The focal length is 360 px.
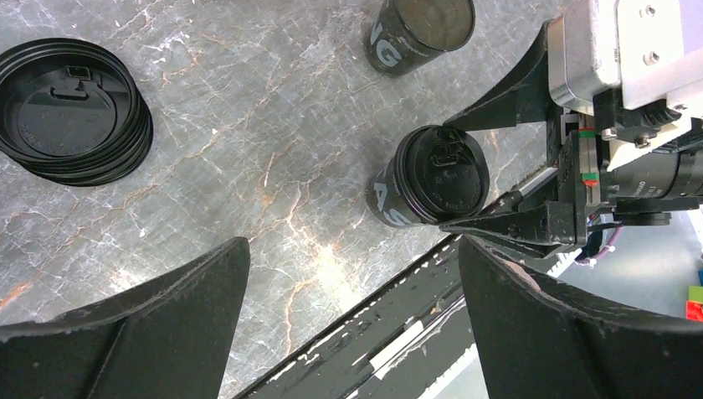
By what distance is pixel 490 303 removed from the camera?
0.366 ft

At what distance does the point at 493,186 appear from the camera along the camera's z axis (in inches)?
17.76

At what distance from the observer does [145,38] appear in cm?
31.6

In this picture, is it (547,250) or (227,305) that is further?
(547,250)

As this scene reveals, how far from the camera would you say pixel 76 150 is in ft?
0.803

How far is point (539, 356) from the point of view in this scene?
0.082 metres

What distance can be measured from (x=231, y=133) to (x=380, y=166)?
15.5 centimetres

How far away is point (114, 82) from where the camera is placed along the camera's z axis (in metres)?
0.268

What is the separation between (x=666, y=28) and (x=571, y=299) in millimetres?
120

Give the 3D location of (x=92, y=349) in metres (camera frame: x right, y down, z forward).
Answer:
(-0.044, 0.025, 0.061)

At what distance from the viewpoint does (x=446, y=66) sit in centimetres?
44.0

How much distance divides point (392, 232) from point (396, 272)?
0.043 m

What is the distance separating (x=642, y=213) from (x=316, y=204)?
0.333 metres

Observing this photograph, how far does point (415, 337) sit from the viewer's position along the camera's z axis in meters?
0.385

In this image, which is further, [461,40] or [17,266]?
[461,40]

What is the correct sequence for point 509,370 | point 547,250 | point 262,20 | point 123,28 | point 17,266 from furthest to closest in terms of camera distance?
point 262,20
point 123,28
point 17,266
point 547,250
point 509,370

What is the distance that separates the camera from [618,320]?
6.5 centimetres

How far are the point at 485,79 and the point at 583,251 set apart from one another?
279mm

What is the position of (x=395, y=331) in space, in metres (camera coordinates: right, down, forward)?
(0.046, 0.139, 0.379)

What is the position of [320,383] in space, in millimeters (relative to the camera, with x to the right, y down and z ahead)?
(-29, 175, 343)

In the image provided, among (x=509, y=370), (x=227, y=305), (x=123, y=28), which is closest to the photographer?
(x=509, y=370)

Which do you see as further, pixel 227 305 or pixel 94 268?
pixel 94 268

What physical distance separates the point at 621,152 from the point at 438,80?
0.291 m
